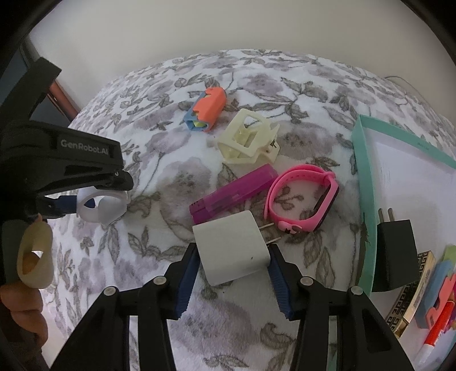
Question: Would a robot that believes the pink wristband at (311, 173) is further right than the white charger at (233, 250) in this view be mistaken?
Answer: no

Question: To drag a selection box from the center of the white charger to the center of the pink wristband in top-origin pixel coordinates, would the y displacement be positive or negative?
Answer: negative

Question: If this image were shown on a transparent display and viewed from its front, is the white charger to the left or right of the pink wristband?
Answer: left

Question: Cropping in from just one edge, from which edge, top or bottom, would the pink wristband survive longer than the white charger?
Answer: bottom

